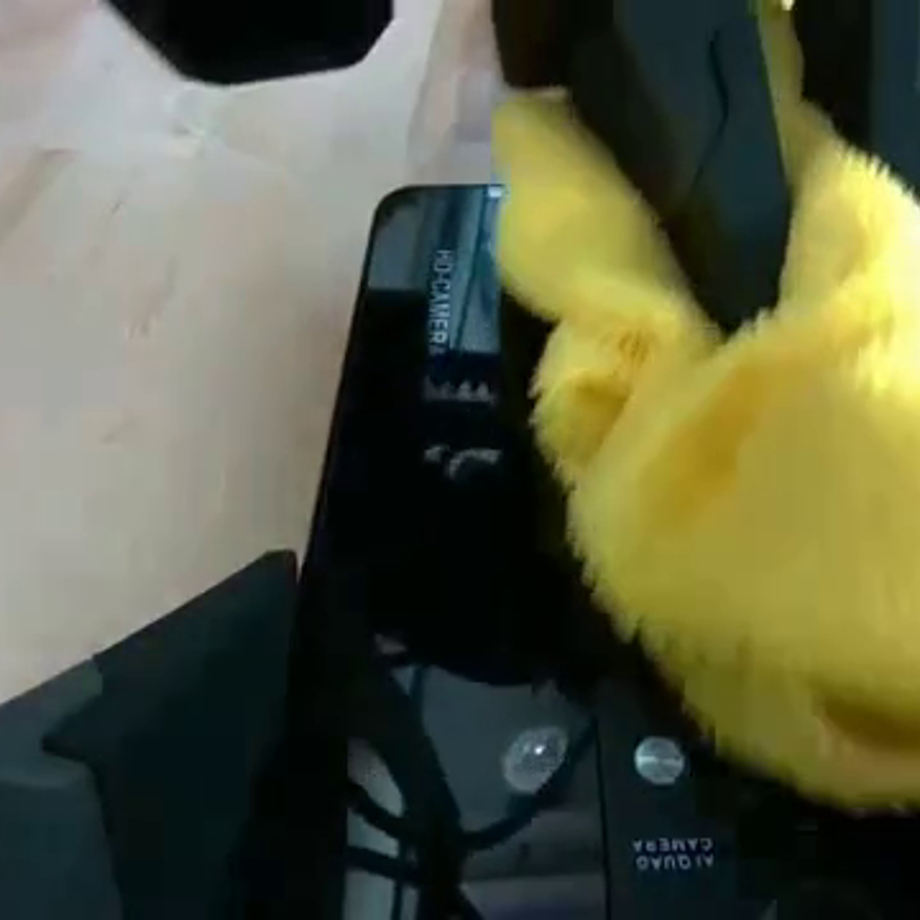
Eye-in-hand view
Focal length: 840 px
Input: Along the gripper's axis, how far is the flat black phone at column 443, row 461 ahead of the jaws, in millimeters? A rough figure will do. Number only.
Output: 16
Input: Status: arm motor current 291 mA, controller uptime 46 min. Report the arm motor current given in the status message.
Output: The arm motor current is 291 mA.
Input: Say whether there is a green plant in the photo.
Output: No, there is no green plant in the photo.
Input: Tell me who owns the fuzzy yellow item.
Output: I can't tell from the photo who owns the fuzzy yellow item.
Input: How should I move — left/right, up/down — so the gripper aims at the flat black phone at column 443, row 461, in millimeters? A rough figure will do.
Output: left by 22, then up by 13
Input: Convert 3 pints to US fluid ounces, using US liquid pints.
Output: Three US liquid pints equal 48 US fluid ounces.
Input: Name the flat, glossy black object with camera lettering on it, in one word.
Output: Phone
